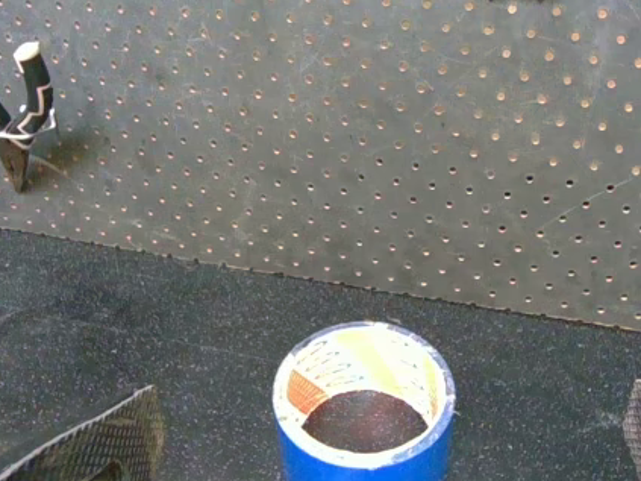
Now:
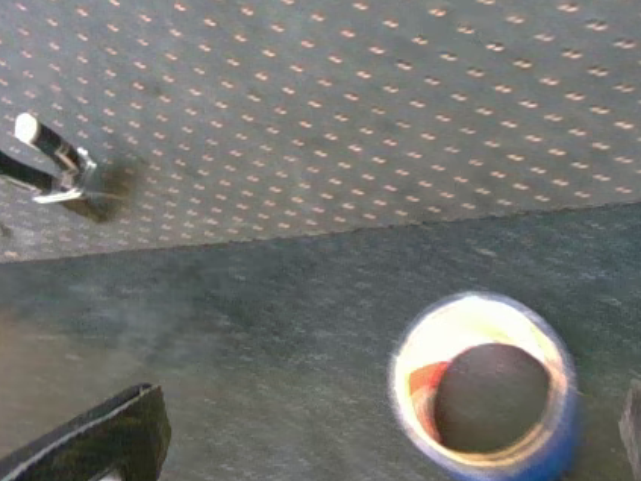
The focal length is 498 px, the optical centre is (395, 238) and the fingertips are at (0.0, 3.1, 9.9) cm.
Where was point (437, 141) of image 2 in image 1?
[384, 204]
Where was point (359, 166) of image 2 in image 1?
[306, 206]
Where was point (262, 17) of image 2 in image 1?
[281, 47]
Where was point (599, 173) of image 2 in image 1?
[510, 276]
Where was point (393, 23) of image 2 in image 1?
[383, 87]
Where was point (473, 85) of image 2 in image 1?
[430, 160]
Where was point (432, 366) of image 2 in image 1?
[314, 388]
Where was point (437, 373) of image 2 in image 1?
[313, 401]
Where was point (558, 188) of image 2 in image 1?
[471, 281]
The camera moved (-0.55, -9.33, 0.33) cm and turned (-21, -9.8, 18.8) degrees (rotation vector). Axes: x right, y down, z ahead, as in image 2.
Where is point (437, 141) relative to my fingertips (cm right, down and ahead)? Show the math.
Same point in image 1: (384, 204)
Lens distortion: small
Without the rotation = (384, 204) rotated by (21, 9.8, -18.8) degrees = (428, 0)
Parallax in y = 0 − 141 = -141 px
Pixels from centre = 0 − 238 = -238 px
Depth = (focal length × move down − pixels from centre × move ahead) / parallax = (498 × (-9.33) − (-238) × 0.33) / (-141) = (-4646.34 − (-78.54)) / (-141) = -4567.8 / (-141) = 32.4 cm
Right of the camera = (x − centre x) × depth / focal length = (437 − 395) × 32.4 / 498 = 2.7 cm
Down from the camera = (y − centre y) × depth / focal length = (141 − 238) × 32.4 / 498 = -6.3 cm
Offset = (right, down, depth) − fingertips = (2.7, -6.3, 32.4) − (0.0, 3.1, 9.9) = (2.7, -9.4, 22.5) cm
Would closing now pinch that exact spot? no
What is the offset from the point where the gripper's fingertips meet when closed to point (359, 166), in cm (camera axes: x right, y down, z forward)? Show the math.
Same point in image 1: (306, 206)
Lens distortion: small
Without the rotation = (306, 206) rotated by (21, 9.8, -18.8) degrees = (350, 34)
Parallax in y = 34 − 166 = -132 px
Pixels from centre = 34 − 238 = -204 px
Depth = (focal length × move down − pixels from centre × move ahead) / parallax = (498 × (-9.33) − (-204) × 0.33) / (-132) = (-4646.34 − (-67.32)) / (-132) = -4579.02 / (-132) = 34.7 cm
Right of the camera = (x − centre x) × depth / focal length = (359 − 395) × 34.7 / 498 = -2.5 cm
Down from the camera = (y − centre y) × depth / focal length = (166 − 238) × 34.7 / 498 = -5.0 cm
Offset = (right, down, depth) − fingertips = (-2.5, -5.0, 34.7) − (0.0, 3.1, 9.9) = (-2.5, -8.1, 24.8) cm
Would closing now pinch that exact spot? no
